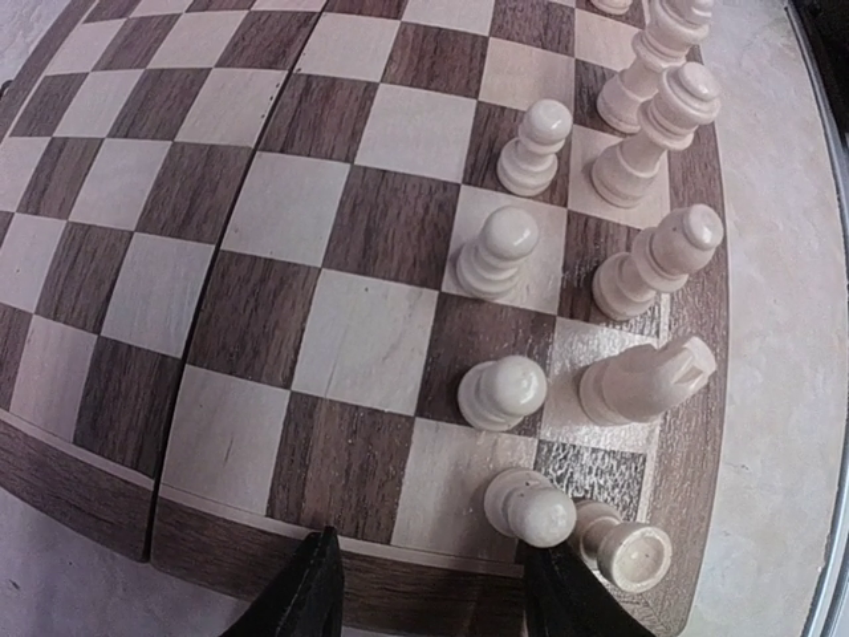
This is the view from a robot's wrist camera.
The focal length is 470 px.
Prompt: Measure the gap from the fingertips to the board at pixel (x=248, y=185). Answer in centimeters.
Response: Roughly 10.3 cm

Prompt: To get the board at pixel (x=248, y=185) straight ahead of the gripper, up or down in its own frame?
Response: Up

